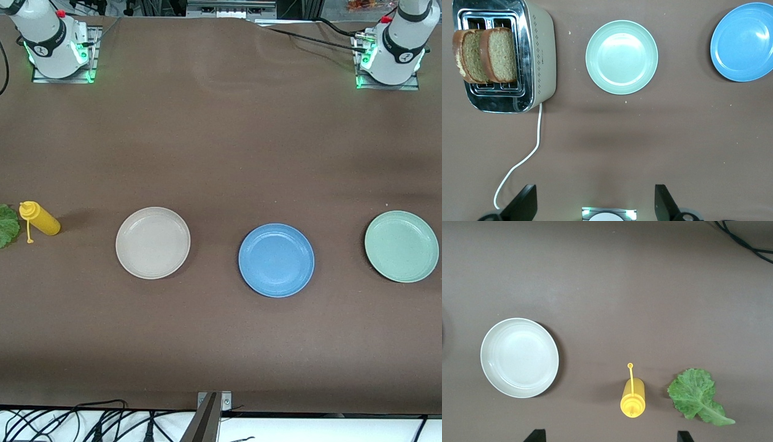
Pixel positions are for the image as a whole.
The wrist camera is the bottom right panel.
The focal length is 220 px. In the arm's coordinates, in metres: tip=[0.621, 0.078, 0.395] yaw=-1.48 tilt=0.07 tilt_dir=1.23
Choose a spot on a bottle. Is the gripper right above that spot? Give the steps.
Bottle: pixel (631, 397)
Where the gripper would land: (629, 373)
Error right in the image ≈ 0.004 m
Error up in the image ≈ -0.044 m
Image right, in the arm's axes = (cos(yaw), sin(yaw)) = (cos(-1.48), sin(-1.48)) = (0.091, -0.996)
Image up, in the arm's axes = (-sin(yaw), cos(yaw)) = (0.996, 0.091)
Move = error right × image right + error up × image up = 0.004 × (0.091, -0.996) + (-0.044) × (0.996, 0.091) = (-0.043, -0.008) m
New position = tip + move = (0.621, 0.078) + (-0.043, -0.008) = (0.578, 0.070) m
Distance to move = √((-0.043)² + (-0.008)²) = 0.044 m
Lined up (within 0.02 m)? 0.044 ≥ 0.02, so no
